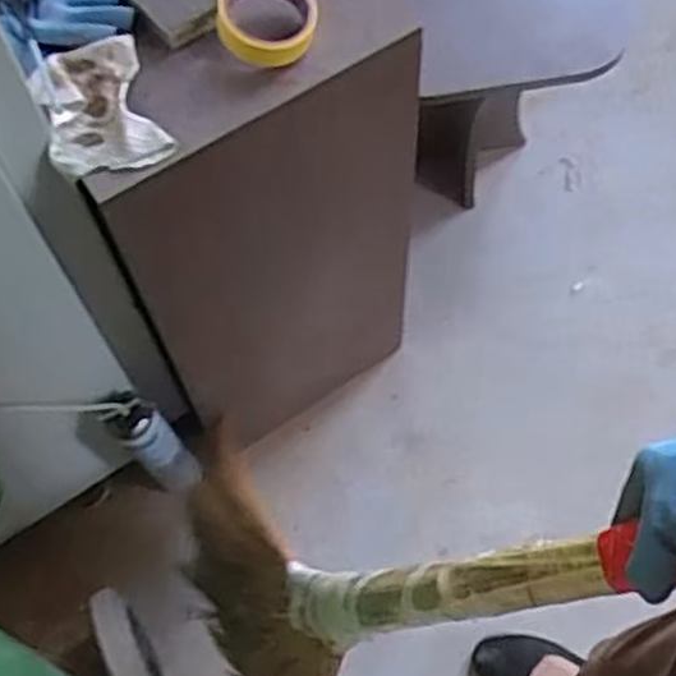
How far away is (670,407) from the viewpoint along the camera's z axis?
1.490 meters

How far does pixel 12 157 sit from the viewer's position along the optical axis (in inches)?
30.27

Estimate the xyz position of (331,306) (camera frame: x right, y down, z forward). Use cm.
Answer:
(-0.9, -4.5, 125.9)

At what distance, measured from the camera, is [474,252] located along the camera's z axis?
5.291 ft

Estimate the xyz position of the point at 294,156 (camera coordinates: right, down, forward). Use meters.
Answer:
(-0.047, -0.194, 0.950)

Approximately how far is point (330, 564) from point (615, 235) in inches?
31.29

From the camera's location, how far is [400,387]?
4.906 feet

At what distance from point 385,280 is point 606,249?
1.719ft

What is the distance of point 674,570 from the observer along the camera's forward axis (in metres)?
0.500

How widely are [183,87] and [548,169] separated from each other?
1016 mm

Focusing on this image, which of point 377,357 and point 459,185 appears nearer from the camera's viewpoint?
point 377,357

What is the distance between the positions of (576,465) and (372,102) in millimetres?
766

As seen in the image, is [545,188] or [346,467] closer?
[346,467]

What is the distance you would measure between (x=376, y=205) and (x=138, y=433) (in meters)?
0.427

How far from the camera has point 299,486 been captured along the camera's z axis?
4.610 ft

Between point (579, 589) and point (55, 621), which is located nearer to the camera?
point (579, 589)

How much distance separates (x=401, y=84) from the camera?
0.940 m

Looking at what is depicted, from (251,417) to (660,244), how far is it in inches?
32.35

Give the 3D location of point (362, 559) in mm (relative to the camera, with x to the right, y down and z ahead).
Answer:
(36, 332, 1362)

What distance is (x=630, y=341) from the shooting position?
154.2cm

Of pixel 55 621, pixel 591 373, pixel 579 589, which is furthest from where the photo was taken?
pixel 591 373

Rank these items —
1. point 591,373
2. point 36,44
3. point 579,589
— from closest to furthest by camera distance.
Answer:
point 579,589
point 36,44
point 591,373

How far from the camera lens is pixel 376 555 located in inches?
53.90
